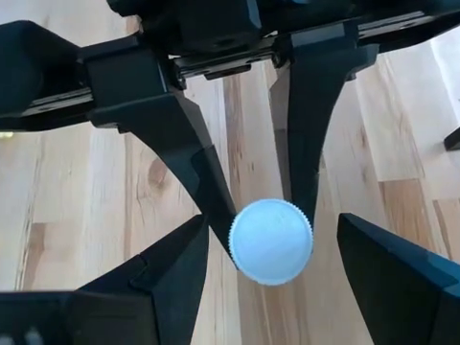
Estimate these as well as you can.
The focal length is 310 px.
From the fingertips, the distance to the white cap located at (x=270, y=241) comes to 14 millimetres.
